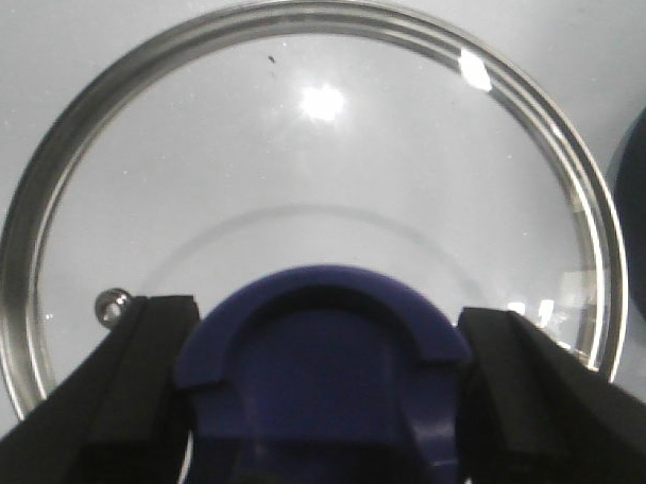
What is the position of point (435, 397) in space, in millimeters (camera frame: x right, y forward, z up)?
(18, 86, -25)

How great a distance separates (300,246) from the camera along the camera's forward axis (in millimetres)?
225

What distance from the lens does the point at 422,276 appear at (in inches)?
9.03

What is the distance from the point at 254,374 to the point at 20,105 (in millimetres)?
184

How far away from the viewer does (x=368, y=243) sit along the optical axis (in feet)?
0.743

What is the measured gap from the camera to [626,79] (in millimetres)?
227

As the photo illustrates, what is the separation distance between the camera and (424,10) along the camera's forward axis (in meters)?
0.219

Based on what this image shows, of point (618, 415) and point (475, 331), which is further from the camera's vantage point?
point (475, 331)

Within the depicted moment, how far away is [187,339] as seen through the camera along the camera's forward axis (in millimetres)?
90

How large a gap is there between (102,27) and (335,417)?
195 millimetres

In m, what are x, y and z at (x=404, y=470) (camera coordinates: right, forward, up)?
(0.012, 0.082, -0.035)

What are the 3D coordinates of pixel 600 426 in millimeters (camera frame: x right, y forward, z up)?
(38, 72, -25)

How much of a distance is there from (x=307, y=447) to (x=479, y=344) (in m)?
0.036

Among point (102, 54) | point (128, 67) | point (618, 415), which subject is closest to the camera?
point (618, 415)

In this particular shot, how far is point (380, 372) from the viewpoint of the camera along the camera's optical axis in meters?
0.089

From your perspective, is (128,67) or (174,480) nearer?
(174,480)

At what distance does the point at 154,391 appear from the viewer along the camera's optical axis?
8.2 centimetres

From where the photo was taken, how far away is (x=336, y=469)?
0.083 meters

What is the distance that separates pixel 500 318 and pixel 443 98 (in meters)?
0.142

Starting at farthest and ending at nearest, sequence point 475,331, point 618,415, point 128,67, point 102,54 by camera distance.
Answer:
1. point 102,54
2. point 128,67
3. point 475,331
4. point 618,415

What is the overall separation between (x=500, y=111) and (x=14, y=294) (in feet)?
0.638

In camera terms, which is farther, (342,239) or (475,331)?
(342,239)

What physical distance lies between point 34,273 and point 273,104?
112mm
